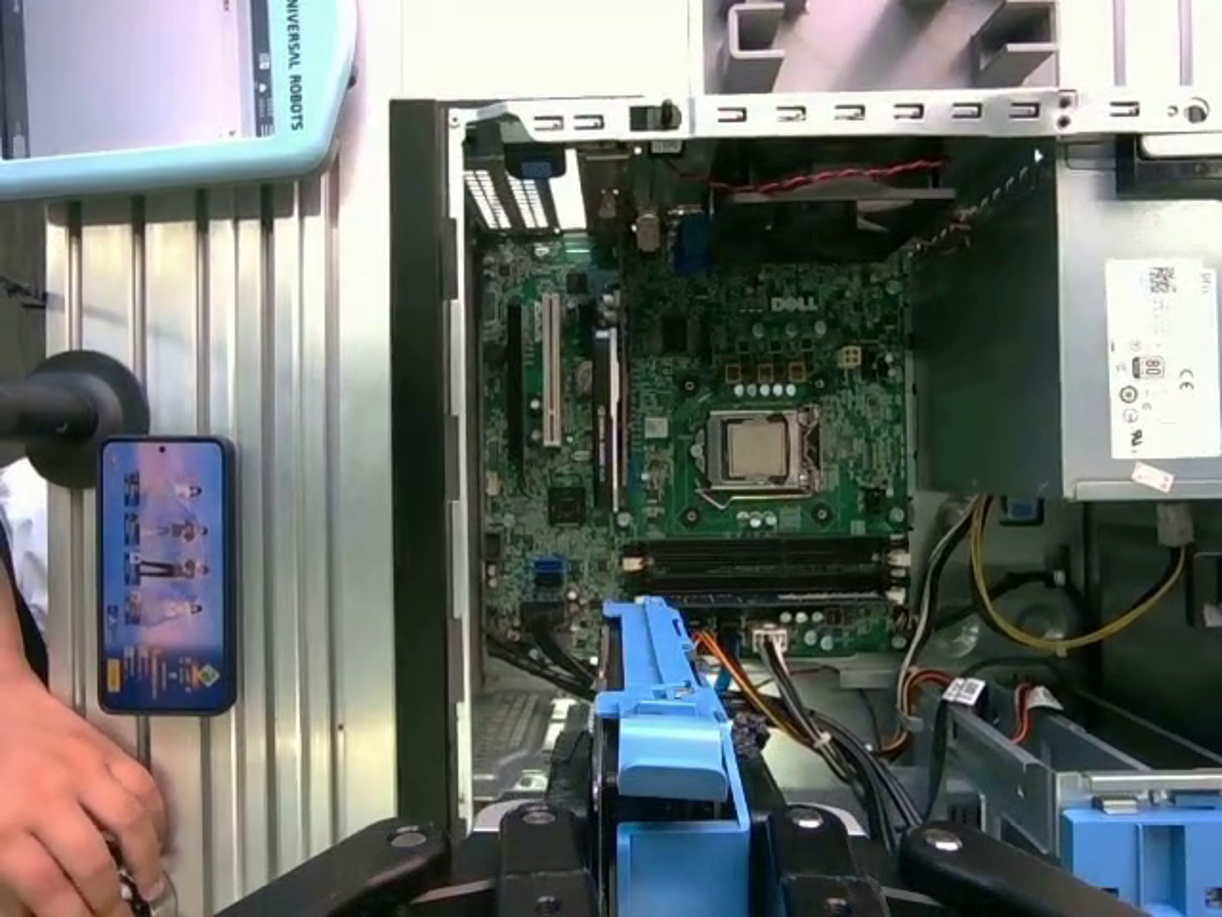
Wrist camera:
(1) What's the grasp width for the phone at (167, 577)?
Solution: About 8.0 cm
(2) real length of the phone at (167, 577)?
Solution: About 16.3 cm
